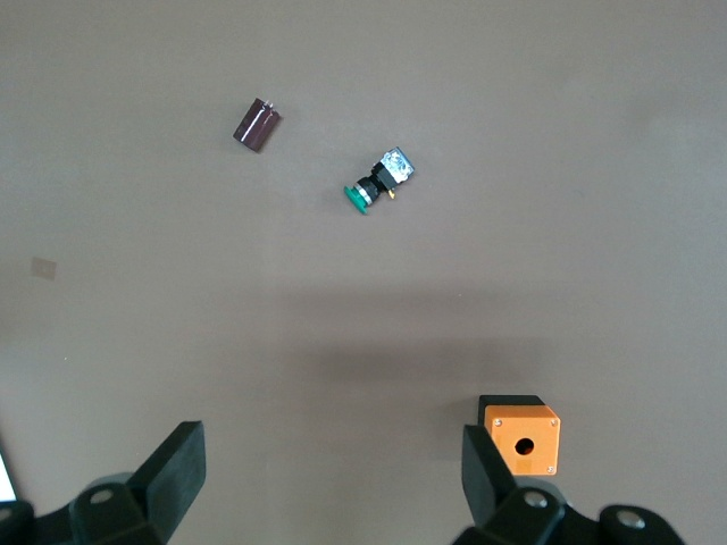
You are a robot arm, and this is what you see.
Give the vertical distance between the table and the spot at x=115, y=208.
around 0.0 cm

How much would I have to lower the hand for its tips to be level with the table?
around 37.4 cm

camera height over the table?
around 52.7 cm

